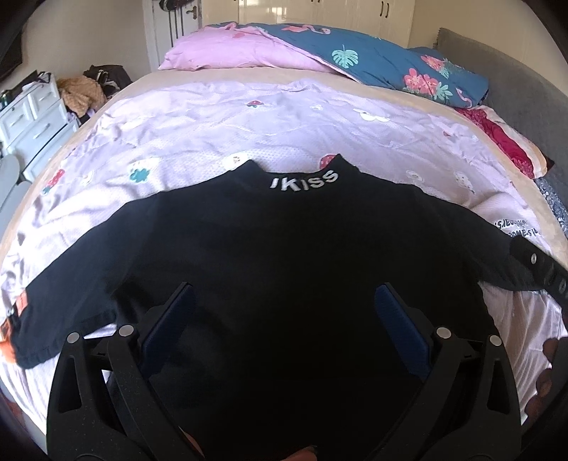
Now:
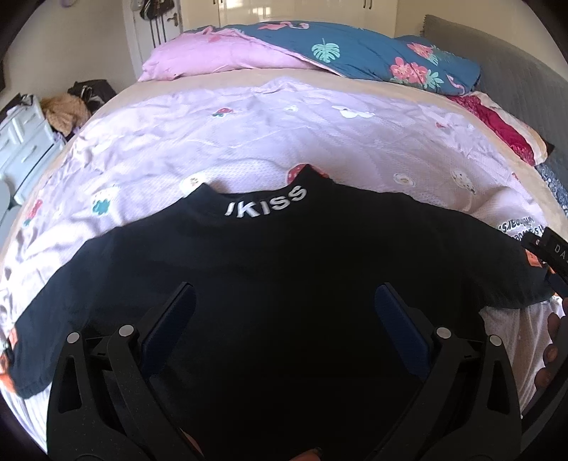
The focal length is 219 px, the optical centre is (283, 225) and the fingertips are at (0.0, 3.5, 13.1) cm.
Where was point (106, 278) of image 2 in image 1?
[150, 236]
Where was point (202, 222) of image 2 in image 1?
[250, 192]
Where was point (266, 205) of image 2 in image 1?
[305, 183]
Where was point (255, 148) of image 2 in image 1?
[289, 137]
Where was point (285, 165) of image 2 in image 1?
[316, 154]
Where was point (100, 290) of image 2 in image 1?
[142, 247]
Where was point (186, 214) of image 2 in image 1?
[236, 183]
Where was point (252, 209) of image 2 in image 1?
[295, 184]
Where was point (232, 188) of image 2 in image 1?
[271, 169]
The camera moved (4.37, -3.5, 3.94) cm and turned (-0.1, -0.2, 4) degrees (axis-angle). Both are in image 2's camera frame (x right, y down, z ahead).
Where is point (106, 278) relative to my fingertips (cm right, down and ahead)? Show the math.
Match in image 1: (150, 236)
Lens distortion: too large to triangulate
Estimated depth ≈ 17.0 cm
Right of the camera ≈ -18.7 cm
Down from the camera ≈ 5.6 cm
Offset = (right, down, depth) − fingertips = (-18.7, 5.6, 17.0) − (0.0, 3.5, 13.1) = (-18.7, 2.1, 3.9) cm
Is that point where the fingertips would close? no
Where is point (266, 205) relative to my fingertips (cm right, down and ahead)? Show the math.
Match in image 1: (305, 183)
Lens distortion: small
Corrected for the turn = (305, 183) rotated by (0.1, 0.2, -4) degrees = (303, 181)
Shift in x = 303 − 266 = 37 px
Pixels from centre = 303 − 283 = 20 px
Depth = (focal length × move right − pixels from centre × move ahead) / shift = (219 × 4.37 − 20 × 3.94) / 37 = (957.03 − 78.8) / 37 = 878.23 / 37 = 23.7 cm
Right of the camera = (x − centre x) × depth / focal length = (266 − 283) × 23.7 / 219 = -1.8 cm
Down from the camera = (y − centre y) × depth / focal length = (205 − 225) × 23.7 / 219 = -2.2 cm
Offset = (right, down, depth) − fingertips = (-1.8, -2.2, 23.7) − (0.0, 3.5, 13.1) = (-1.8, -5.7, 10.6) cm
Is that point where the fingertips would close? no
